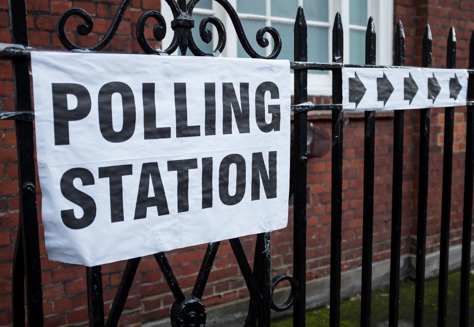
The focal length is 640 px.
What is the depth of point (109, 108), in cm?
211.5
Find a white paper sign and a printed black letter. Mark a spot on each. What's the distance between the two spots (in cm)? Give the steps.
White paper sign: at (158, 151), depth ~ 218.4 cm
Printed black letter: at (77, 198), depth ~ 208.5 cm
Offset in the image plane ~ 29.5 cm
Depth offset = 218.4 - 208.5 = 9.9 cm
Total distance = sqrt(offset in the image plane**2 + depth offset**2) = sqrt(29.5**2 + 9.9**2) = 31.1 cm
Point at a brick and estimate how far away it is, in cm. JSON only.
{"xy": [70, 302], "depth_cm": 345.2}
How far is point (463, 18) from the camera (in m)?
5.014
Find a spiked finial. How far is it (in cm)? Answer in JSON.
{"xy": [300, 36], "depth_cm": 242.2}
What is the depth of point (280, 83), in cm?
240.9
